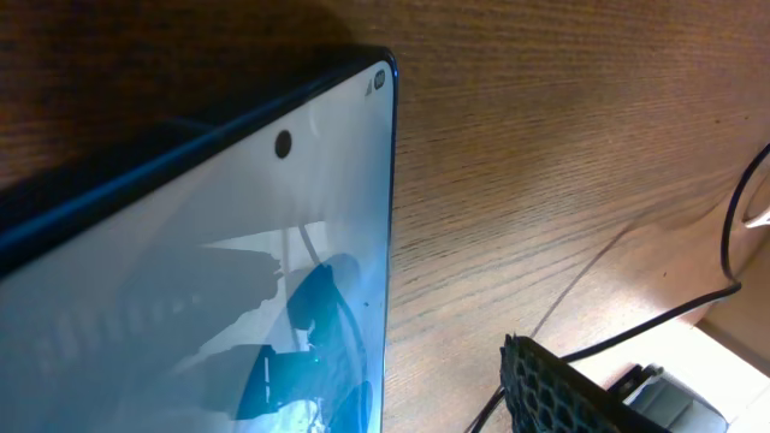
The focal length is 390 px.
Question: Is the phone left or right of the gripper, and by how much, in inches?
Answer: left by 1.1

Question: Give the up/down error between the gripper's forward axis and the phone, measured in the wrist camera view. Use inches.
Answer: up by 1.7

